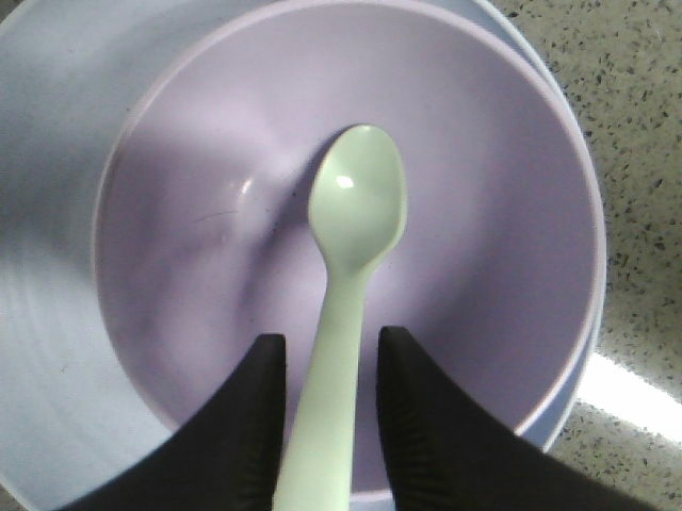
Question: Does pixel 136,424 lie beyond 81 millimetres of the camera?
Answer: Yep

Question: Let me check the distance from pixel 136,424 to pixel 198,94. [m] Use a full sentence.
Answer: The estimated distance from pixel 198,94 to pixel 136,424 is 0.121 metres.

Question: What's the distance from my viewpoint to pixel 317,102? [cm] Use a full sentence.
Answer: The depth of pixel 317,102 is 18.0 centimetres.

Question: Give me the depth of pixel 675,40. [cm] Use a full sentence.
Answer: Pixel 675,40 appears at a camera distance of 18.7 centimetres.

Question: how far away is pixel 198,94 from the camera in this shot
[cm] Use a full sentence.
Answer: The distance between the lens and pixel 198,94 is 14.3 centimetres.

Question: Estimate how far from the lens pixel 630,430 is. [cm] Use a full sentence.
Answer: Measured from the camera, pixel 630,430 is 19.3 centimetres away.

